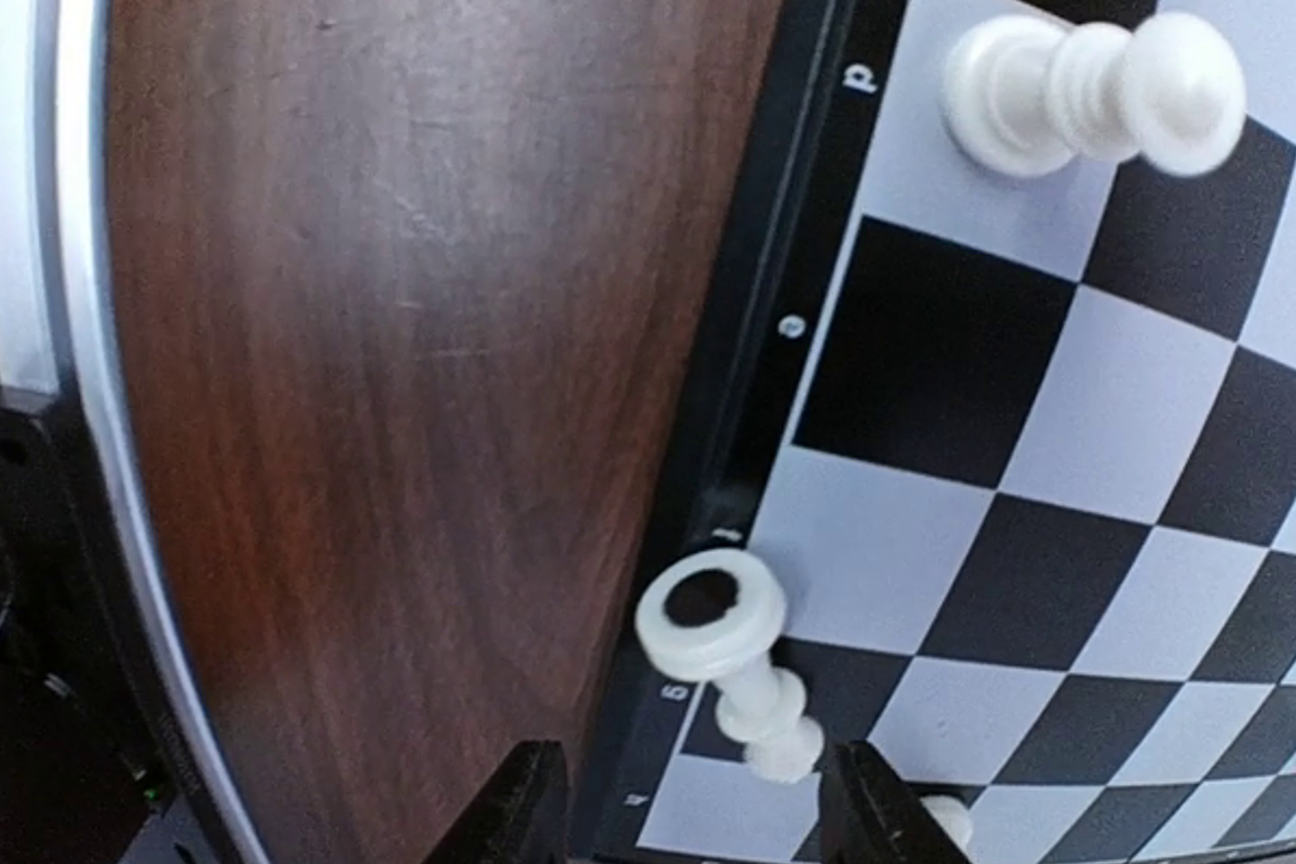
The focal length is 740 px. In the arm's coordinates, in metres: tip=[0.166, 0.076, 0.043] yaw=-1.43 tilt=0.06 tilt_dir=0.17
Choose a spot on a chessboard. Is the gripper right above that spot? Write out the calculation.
Chessboard: pixel (1030, 430)
Going straight down, the gripper lands at: (693, 682)
Gap right in the picture: about 0.048 m
Gap up in the picture: about 0.044 m
Picture right, in the arm's axes = (cos(yaw), sin(yaw)) = (cos(-1.43), sin(-1.43)) = (0.140, -0.990)
Picture up, in the arm's axes = (-sin(yaw), cos(yaw)) = (0.990, 0.140)
Move = gap right * picture right + gap up * picture up = 0.048 * (0.140, -0.990) + 0.044 * (0.990, 0.140) = (0.050, -0.041) m
Target = tip + move = (0.166, 0.076) + (0.050, -0.041) = (0.216, 0.035) m
Distance to move = sqrt(0.050^2 + (-0.041)^2) = 0.065 m
Lined up (within 0.02 m)? 0.065 >= 0.02, so no
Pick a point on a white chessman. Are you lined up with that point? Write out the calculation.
White chessman: pixel (1136, 105)
Going straight down, the gripper lands at: (693, 682)
Gap right in the picture: about 0.035 m
Gap up in the picture: about 0.087 m
Picture right, in the arm's axes = (cos(yaw), sin(yaw)) = (cos(-1.43), sin(-1.43)) = (0.140, -0.990)
Picture up, in the arm's axes = (-sin(yaw), cos(yaw)) = (0.990, 0.140)
Move = gap right * picture right + gap up * picture up = 0.035 * (0.140, -0.990) + 0.087 * (0.990, 0.140) = (0.091, -0.022) m
Target = tip + move = (0.166, 0.076) + (0.091, -0.022) = (0.257, 0.054) m
Distance to move = sqrt(0.091^2 + (-0.022)^2) = 0.094 m
Lined up (within 0.02 m)? 0.094 >= 0.02, so no
